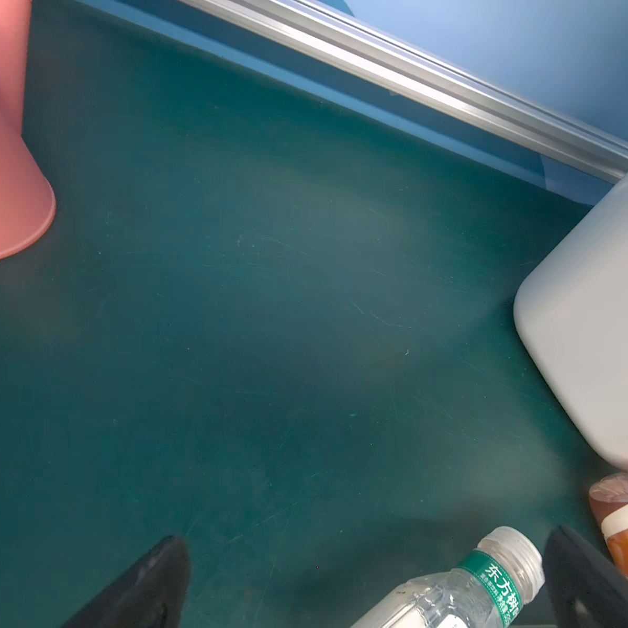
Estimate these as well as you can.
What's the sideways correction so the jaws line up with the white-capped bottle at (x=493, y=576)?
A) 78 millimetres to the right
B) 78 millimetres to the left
A) 78 millimetres to the right
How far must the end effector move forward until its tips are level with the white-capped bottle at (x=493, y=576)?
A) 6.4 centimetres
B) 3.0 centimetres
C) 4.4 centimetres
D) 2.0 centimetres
A) 6.4 centimetres
